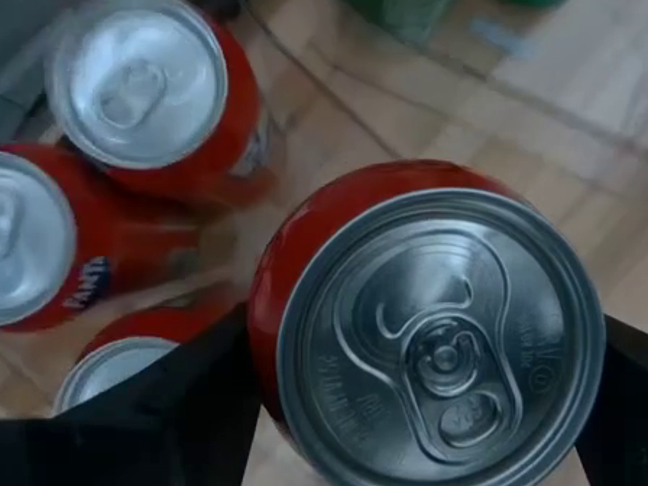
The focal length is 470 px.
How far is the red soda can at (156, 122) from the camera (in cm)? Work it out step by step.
Real size ≈ 5.9 cm
Endpoints: (117, 179), (222, 29)
Size in the image = √((222 - 117)² + (179 - 29)²) = 183 px
Depth = focal length × real size / size in the image = 470 × 5.9 / 183 = 15.2 cm
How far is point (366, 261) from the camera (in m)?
0.07
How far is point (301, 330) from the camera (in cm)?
7.4
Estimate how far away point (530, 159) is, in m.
0.28
